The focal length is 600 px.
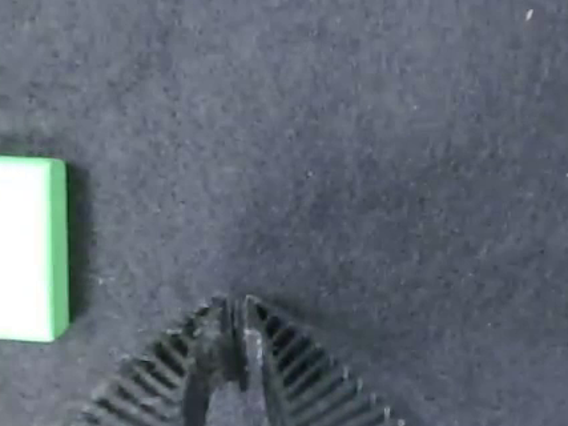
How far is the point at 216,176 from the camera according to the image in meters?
0.122

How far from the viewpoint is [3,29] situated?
12.0 cm

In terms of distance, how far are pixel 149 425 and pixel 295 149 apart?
2.30 inches

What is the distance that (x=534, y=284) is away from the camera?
0.398 ft

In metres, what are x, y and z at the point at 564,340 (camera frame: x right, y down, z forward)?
(0.057, 0.026, 0.123)

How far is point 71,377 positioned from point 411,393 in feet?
0.241

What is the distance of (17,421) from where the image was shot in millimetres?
134

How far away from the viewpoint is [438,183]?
0.120 metres

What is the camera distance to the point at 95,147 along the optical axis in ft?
0.402

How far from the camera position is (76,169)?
0.404ft

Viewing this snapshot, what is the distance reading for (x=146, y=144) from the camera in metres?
0.122

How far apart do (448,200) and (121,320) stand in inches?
2.84

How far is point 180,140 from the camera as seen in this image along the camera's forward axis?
0.121 metres

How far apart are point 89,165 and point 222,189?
28 mm

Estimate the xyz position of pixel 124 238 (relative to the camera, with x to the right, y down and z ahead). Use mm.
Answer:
(-33, 5, 125)

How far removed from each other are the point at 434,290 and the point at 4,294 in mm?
85

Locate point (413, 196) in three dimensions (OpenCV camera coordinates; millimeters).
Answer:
(26, -3, 120)
